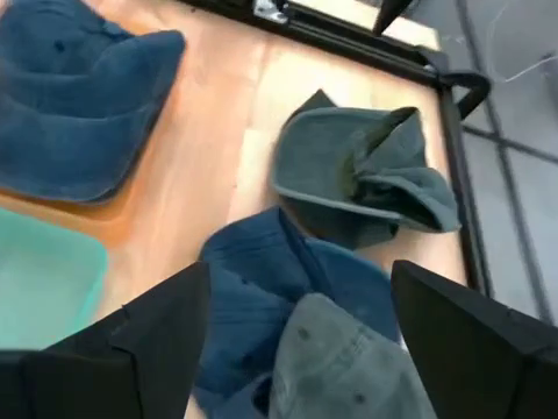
Q: Estimate the distance from the camera to the spot at pixel x=219, y=354. (Unit: mm) Roughly is fine.
A: It's about 316 mm away.
Q: At what distance from the camera does the spot at pixel x=337, y=383 appear (mm)? Roughly is fine.
A: 280 mm from the camera.
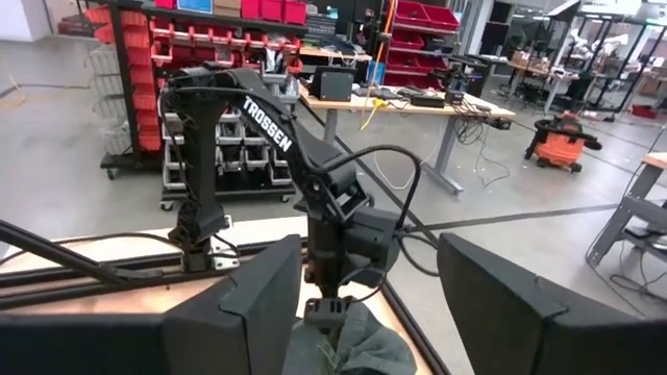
Q: Estimate the distance from the camera to the spot at pixel x=388, y=185. (Unit: mm) Roughly is fine.
A: It's about 3050 mm away.
Q: At what distance from the camera does the spot at pixel x=223, y=51 appear (mm)? Roughly is fine.
A: 2038 mm from the camera.
